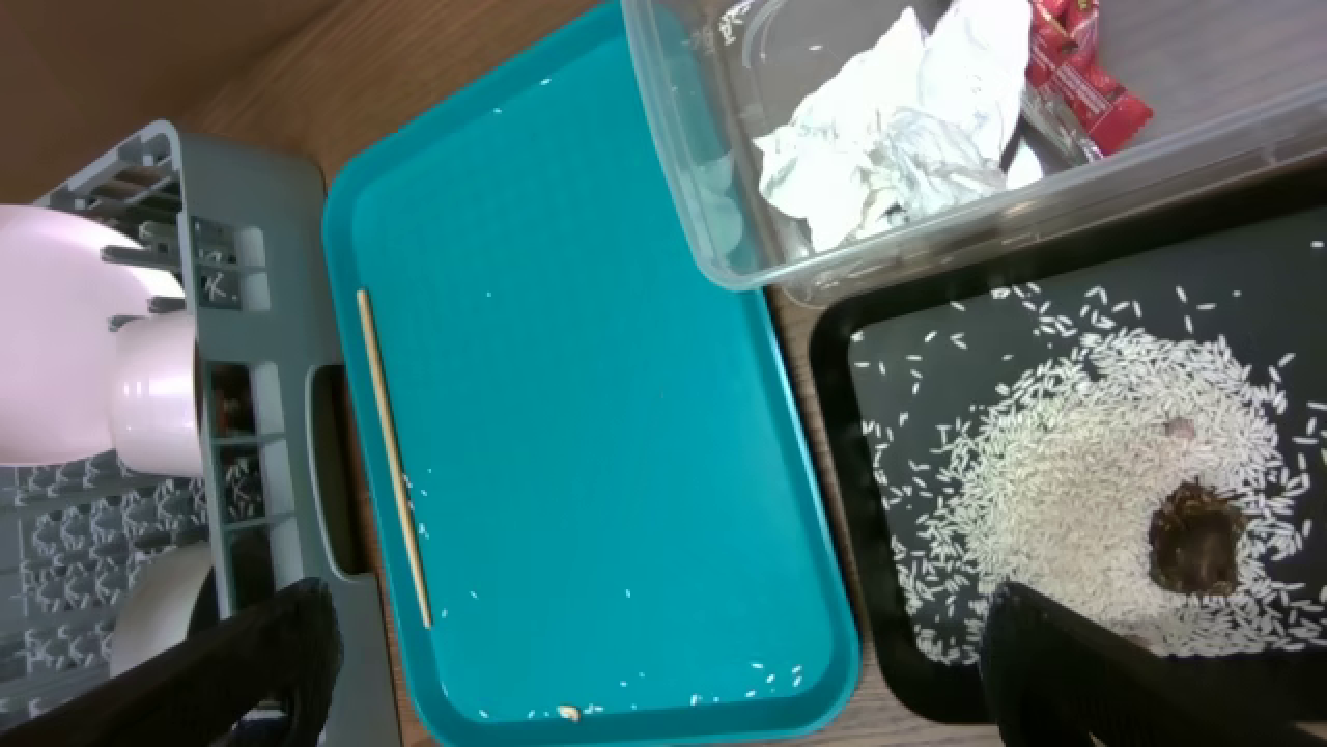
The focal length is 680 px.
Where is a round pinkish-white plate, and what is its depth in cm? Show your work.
Pixel: (67, 291)
Endpoints: (91, 223), (91, 455)
Apparent size = 455 - 223 = 232 px
Actual size ≈ 17.1 cm
Distance = focal length * actual size / apparent size = 680 * 17.1 / 232 = 50.1 cm
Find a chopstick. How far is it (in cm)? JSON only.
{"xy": [361, 297], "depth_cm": 48.2}
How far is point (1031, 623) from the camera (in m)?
0.08
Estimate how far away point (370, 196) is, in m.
0.49
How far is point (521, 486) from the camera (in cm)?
41.9
